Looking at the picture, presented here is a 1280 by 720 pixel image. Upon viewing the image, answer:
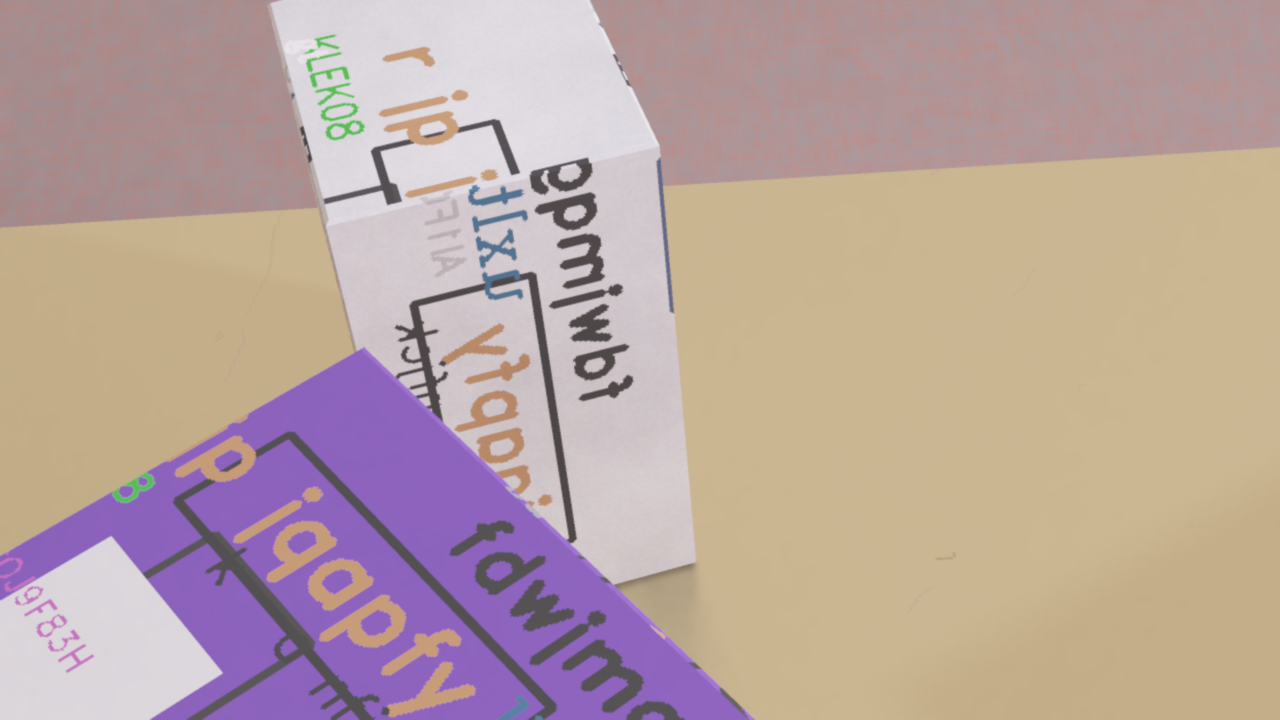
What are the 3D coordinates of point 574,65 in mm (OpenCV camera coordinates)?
(-13, -58, 387)

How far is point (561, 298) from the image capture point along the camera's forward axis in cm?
38.7

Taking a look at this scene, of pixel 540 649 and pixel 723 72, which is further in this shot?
pixel 723 72

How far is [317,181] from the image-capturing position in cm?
36.8

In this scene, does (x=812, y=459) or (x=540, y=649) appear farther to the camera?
(x=812, y=459)

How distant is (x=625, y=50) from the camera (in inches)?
78.56

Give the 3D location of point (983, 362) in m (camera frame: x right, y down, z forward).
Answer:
(0.086, 0.001, 0.494)

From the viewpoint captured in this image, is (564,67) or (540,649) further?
(564,67)

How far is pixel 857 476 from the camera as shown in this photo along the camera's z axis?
1.542 ft

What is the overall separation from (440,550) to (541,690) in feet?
0.06

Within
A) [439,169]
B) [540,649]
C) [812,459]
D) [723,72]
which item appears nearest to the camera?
[540,649]

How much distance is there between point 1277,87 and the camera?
187.4 centimetres

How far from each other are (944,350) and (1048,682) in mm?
103

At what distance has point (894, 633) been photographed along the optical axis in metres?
0.44

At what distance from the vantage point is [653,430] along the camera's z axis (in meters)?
0.42

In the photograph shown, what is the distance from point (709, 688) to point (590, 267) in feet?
0.71

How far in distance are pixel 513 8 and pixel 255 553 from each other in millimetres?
232

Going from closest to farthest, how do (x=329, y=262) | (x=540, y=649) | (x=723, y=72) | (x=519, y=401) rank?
(x=540, y=649) < (x=519, y=401) < (x=329, y=262) < (x=723, y=72)

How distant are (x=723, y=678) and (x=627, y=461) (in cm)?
5.3

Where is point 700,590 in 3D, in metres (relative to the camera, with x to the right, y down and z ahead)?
(0.014, 0.052, 0.449)

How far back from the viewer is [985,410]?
0.48 m

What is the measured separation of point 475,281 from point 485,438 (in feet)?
0.14

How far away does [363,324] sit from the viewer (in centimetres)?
37.7
